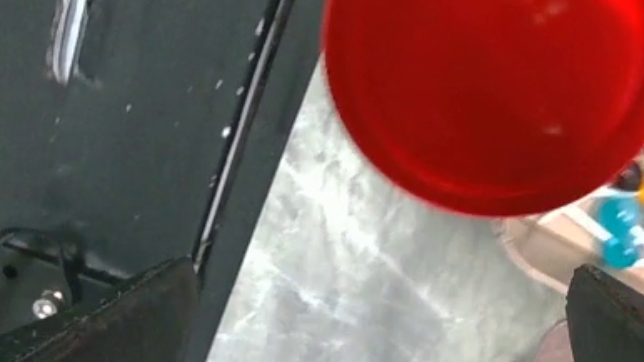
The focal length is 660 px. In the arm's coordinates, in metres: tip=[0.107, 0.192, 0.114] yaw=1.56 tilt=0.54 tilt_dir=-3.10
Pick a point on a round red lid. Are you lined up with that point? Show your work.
Round red lid: pixel (508, 12)
Going straight down, the gripper lands at: (397, 157)
Offset right in the image ≈ 0.024 m
Offset up in the image ≈ 0.059 m
Image right, in the arm's axes = (cos(yaw), sin(yaw)) = (cos(1.56), sin(1.56)) = (0.011, 1.000)
Image up, in the arm's axes = (-sin(yaw), cos(yaw)) = (-1.000, 0.011)
Move = offset right × image right + offset up × image up = 0.024 × (0.011, 1.000) + 0.059 × (-1.000, 0.011) = (-0.059, 0.025) m
Goal = tip + move = (0.107, 0.192) + (-0.059, 0.025) = (0.048, 0.217) m
Distance to move = √((-0.059)² + 0.025²) = 0.064 m
Lined up (within 0.02 m)? 0.064 ≥ 0.02, so no
